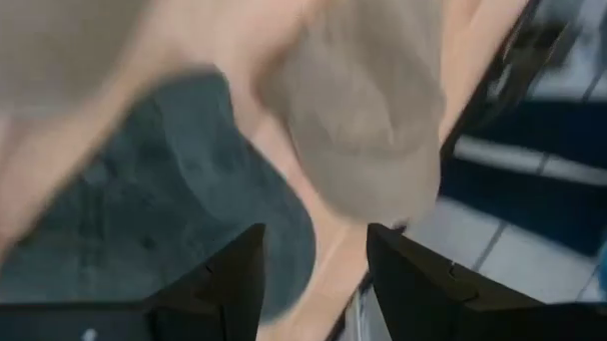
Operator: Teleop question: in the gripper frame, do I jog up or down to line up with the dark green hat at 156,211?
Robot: down
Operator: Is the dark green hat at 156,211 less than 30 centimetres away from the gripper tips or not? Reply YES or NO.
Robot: YES
